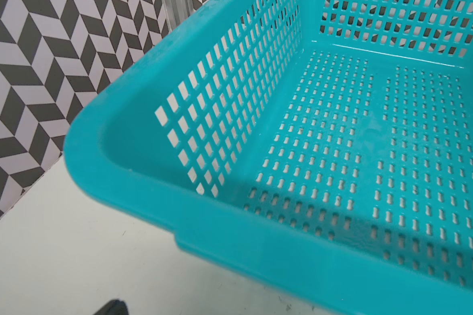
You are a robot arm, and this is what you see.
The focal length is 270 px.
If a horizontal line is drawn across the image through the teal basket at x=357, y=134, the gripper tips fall below it.
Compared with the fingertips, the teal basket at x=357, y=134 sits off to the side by 4.1 inches right.
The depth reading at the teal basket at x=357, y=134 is 10.3 inches.
